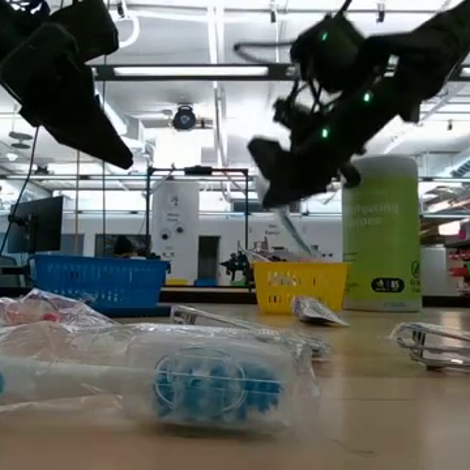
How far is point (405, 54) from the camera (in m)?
0.424
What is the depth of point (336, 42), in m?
0.454
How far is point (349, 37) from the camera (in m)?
0.461
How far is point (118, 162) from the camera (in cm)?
40.4
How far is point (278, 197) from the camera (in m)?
0.542
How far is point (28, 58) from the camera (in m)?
0.283
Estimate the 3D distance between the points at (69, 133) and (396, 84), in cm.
32.4
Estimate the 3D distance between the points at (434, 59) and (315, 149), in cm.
14.3
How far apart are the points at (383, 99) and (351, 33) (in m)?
0.096
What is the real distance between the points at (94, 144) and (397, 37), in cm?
31.3
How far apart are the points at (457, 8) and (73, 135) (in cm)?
40.0
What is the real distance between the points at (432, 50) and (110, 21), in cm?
30.5
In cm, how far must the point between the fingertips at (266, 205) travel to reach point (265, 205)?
0.9
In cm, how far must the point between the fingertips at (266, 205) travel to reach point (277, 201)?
3.4
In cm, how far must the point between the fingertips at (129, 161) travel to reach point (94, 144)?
4.2
